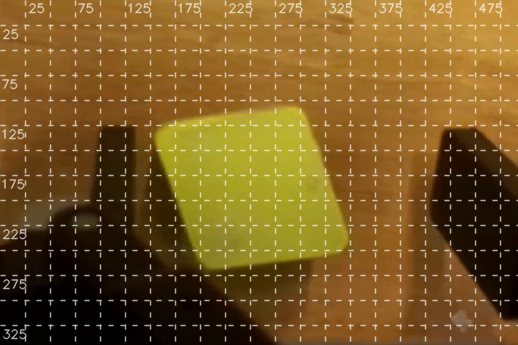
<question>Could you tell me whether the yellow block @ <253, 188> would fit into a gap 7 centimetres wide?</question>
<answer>yes</answer>
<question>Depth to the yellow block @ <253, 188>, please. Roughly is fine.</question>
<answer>18 centimetres</answer>
